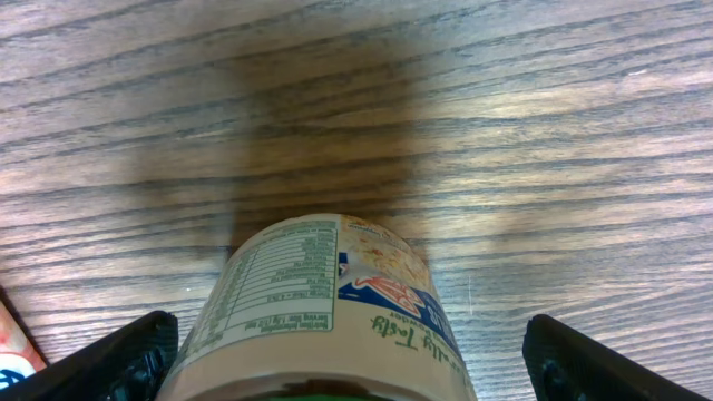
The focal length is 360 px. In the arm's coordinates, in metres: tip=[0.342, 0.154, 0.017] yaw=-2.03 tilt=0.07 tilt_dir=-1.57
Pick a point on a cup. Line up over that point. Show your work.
Cup: at (323, 323)
Spot straight below the gripper: (349, 280)
Offset right in the image: about -0.007 m
Offset up in the image: about 0.022 m, after correcting for the viewing angle (in raw pixels, the point is below the landing spot)
Image right, in the arm's axes = (cos(yaw), sin(yaw)) = (cos(-2.03), sin(-2.03)) = (-0.443, -0.896)
Image up, in the arm's axes = (-sin(yaw), cos(yaw)) = (0.896, -0.443)
Move = offset right * image right + offset up * image up = -0.007 * (-0.443, -0.896) + 0.022 * (0.896, -0.443) = (0.023, -0.003) m
Target = tip + move = (0.342, 0.154) + (0.023, -0.003) = (0.365, 0.151) m
Length of the move = sqrt(0.023^2 + (-0.003)^2) = 0.023 m
Lined up before moving (within 0.02 m)? 0.023 >= 0.02, so no
